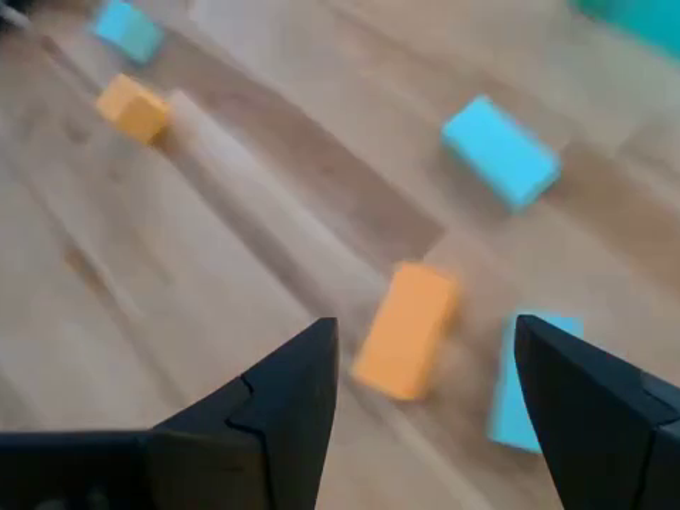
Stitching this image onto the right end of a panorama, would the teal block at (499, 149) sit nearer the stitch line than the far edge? no
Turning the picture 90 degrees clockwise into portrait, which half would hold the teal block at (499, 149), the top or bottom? bottom
